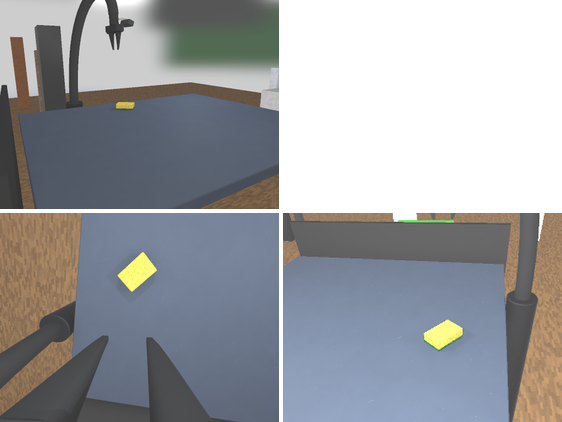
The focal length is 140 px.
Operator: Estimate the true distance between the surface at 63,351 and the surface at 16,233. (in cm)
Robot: about 88.8 centimetres
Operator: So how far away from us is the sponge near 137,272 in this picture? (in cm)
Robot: about 35.3 centimetres
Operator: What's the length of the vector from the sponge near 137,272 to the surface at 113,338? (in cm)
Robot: about 21.6 centimetres
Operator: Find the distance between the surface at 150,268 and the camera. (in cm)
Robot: about 35.0 centimetres
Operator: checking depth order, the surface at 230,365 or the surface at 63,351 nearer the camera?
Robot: the surface at 230,365
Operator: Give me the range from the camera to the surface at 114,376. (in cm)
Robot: about 49.6 centimetres
